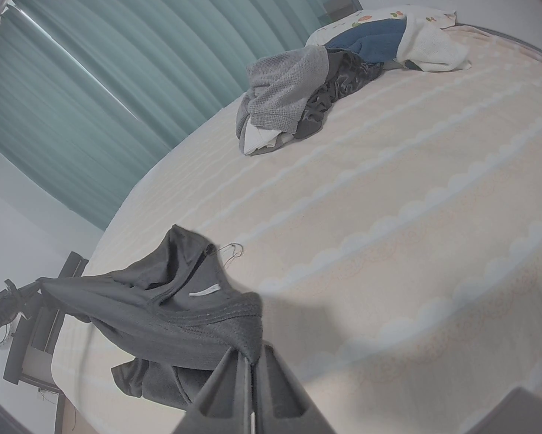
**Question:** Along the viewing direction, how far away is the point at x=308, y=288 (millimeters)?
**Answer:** 151

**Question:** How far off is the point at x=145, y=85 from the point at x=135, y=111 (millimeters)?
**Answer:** 232

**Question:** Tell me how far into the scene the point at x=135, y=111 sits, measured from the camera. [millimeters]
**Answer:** 1243

